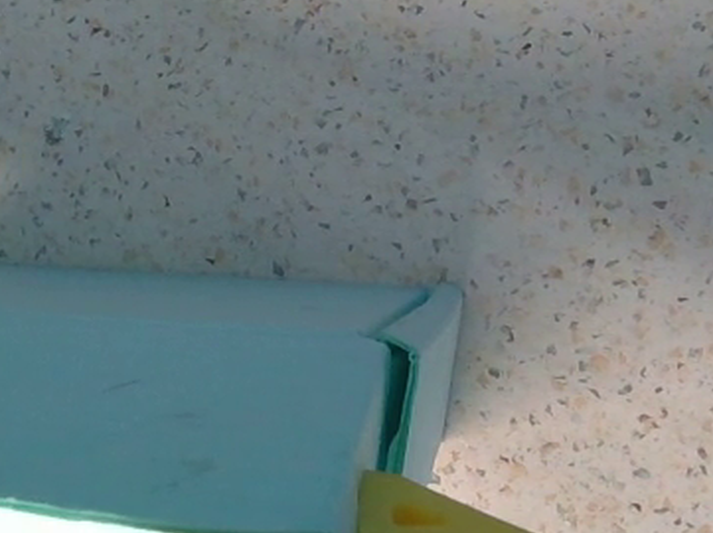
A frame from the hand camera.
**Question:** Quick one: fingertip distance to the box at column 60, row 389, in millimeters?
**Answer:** about 44 millimeters

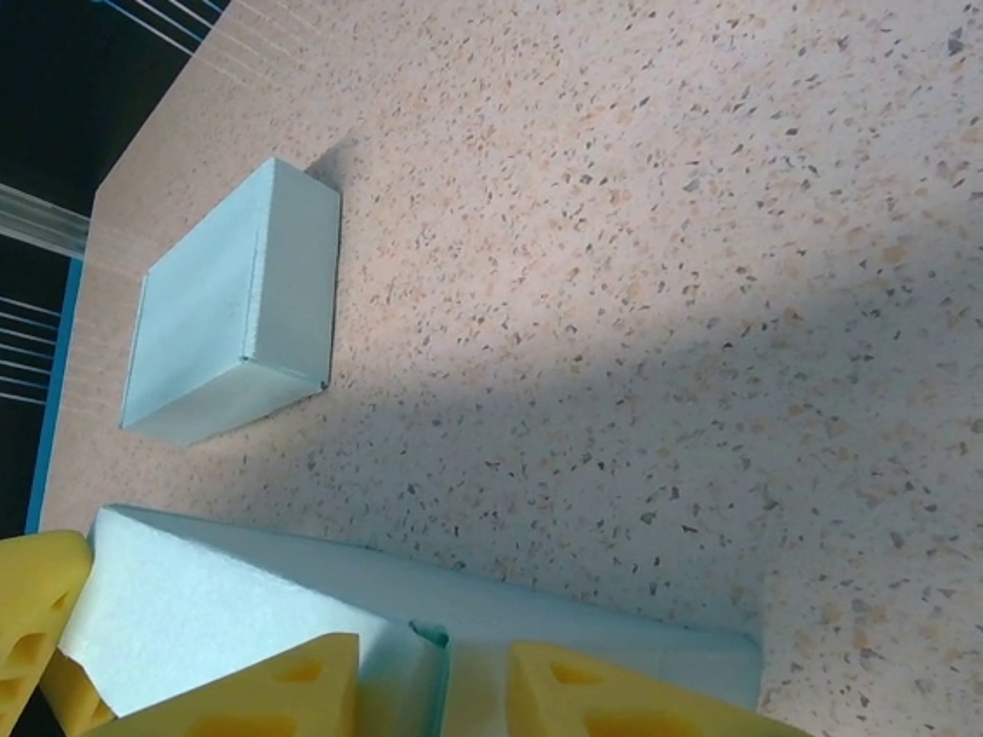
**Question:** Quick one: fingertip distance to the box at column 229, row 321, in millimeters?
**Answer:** about 244 millimeters

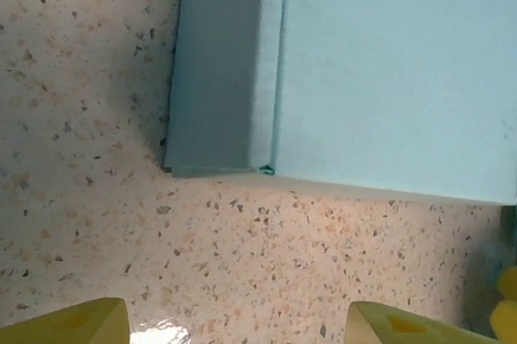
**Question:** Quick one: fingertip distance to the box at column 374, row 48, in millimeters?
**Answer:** about 85 millimeters

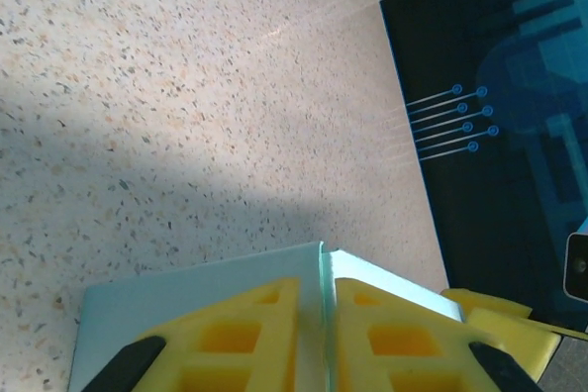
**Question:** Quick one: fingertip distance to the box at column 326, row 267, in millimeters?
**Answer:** about 8 millimeters

